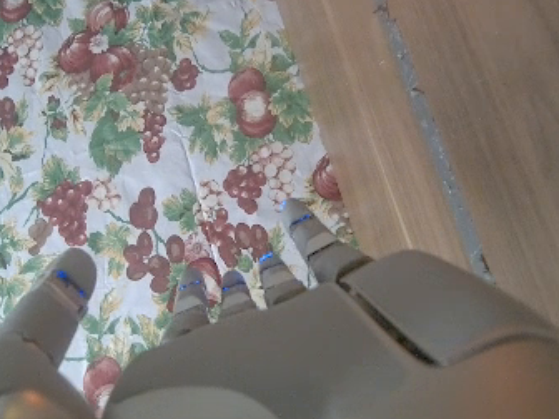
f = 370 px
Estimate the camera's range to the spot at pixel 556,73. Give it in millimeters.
167
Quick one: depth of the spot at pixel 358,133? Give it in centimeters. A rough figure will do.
39
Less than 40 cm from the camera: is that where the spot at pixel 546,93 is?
yes
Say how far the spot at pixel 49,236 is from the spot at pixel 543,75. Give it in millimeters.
537
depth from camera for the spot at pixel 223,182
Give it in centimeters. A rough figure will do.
51
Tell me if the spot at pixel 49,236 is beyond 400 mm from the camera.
yes
